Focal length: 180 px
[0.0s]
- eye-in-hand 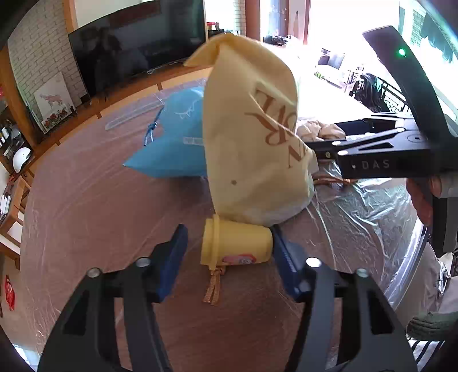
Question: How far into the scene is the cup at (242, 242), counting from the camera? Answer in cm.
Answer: 9.6 centimetres

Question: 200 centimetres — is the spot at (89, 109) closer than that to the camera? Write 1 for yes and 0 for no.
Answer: 1

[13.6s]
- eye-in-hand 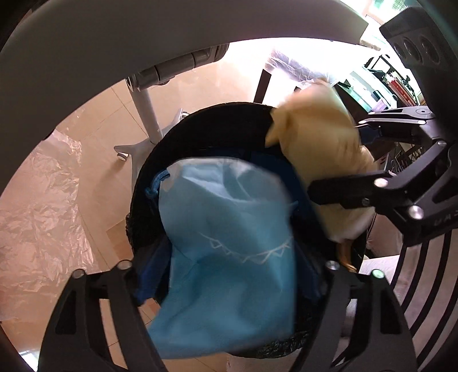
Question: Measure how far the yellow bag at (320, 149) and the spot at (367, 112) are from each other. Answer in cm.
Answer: 59.4 centimetres

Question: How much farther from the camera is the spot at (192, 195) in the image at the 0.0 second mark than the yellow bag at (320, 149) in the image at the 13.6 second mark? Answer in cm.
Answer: 6.5 centimetres

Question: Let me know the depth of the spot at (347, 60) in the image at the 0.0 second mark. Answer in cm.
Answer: 177.0 centimetres

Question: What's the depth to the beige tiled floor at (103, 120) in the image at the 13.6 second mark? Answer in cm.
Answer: 91.6 centimetres

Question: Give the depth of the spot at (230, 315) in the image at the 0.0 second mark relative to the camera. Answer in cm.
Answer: 9.2 centimetres

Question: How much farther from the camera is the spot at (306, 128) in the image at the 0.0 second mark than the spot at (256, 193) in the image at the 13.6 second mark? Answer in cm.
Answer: 8.6 centimetres

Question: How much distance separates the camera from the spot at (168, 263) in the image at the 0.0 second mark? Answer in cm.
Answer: 7.6 centimetres

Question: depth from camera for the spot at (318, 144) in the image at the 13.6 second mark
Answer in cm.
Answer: 8.3 centimetres

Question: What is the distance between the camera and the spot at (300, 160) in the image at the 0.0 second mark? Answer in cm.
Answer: 9.1 centimetres

